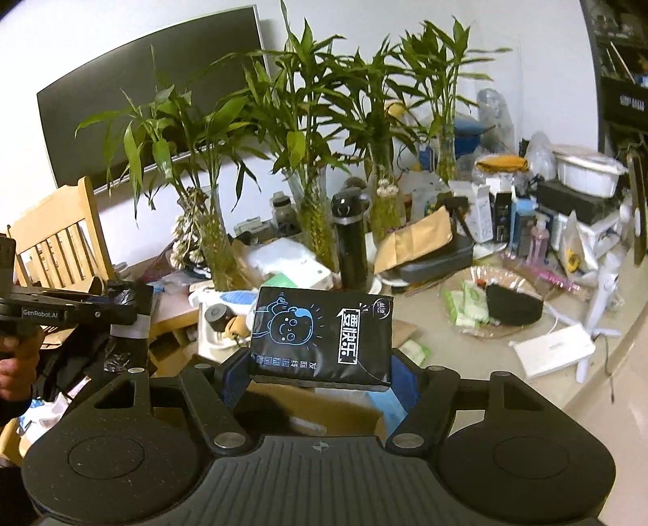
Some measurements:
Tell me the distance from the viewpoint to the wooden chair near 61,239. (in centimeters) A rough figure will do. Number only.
64
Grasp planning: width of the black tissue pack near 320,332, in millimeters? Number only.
42
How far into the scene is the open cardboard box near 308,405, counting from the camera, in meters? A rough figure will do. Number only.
0.30
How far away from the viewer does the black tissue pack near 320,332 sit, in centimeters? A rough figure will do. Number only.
13
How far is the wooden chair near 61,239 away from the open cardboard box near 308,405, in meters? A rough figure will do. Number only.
0.86
